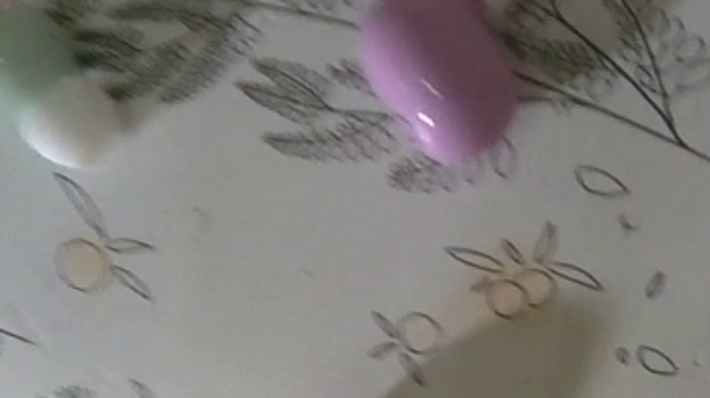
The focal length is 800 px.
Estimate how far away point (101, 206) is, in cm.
11.7
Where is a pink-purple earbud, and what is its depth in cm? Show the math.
Location: (438, 66)
Opposite edges: (362, 36), (499, 40)
Size in the image = sqrt((499 - 362)^2 + (40 - 36)^2) = 137 px
Real size: about 1.6 cm
Distance = focal length * real size / size in the image = 800 * 1.6 / 137 = 9.3 cm
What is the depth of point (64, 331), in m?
0.122
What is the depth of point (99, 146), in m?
0.110
